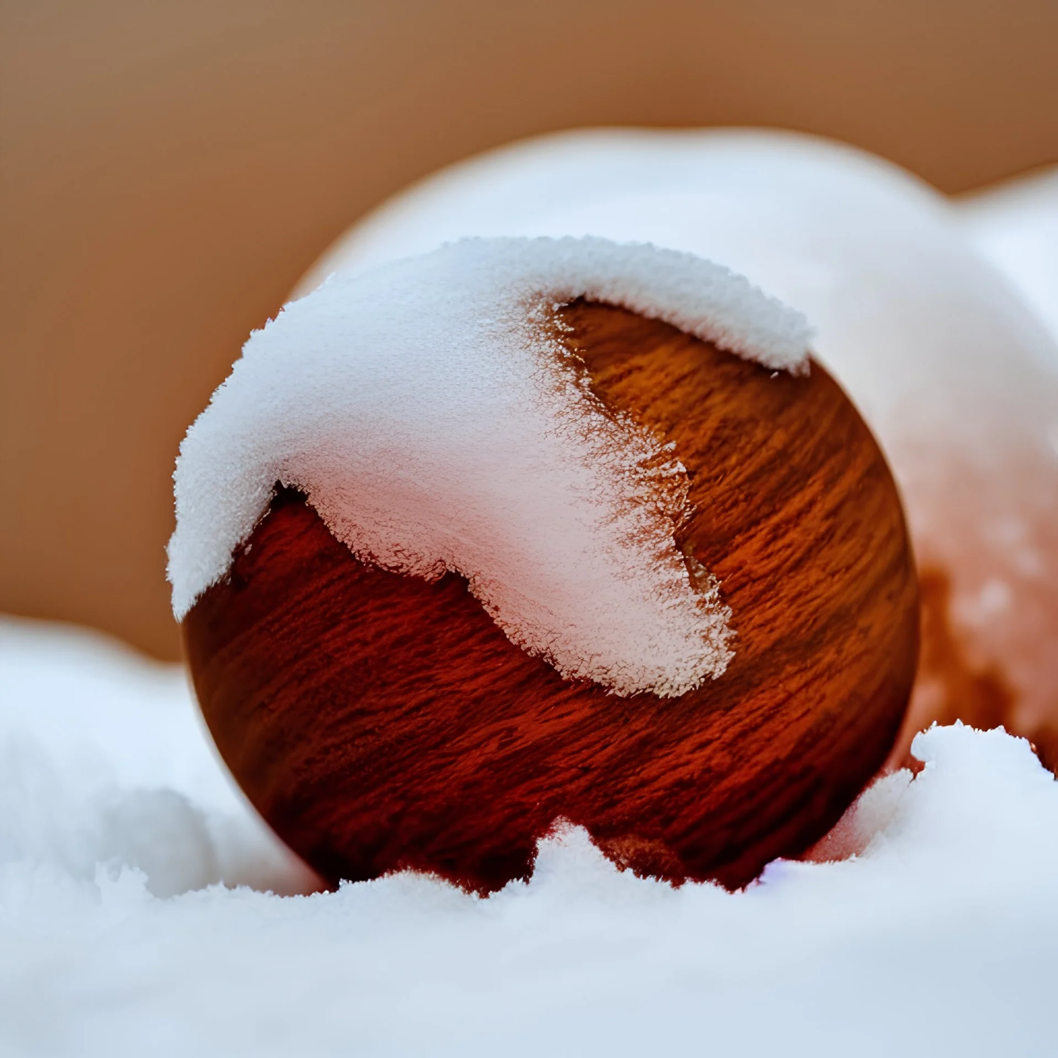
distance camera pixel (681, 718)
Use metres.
0.146 m
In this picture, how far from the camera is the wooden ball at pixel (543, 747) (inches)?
5.7 in
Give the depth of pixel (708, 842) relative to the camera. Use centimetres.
14.9 cm
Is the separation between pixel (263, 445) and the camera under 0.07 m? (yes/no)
no
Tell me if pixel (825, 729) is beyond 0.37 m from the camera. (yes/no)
no
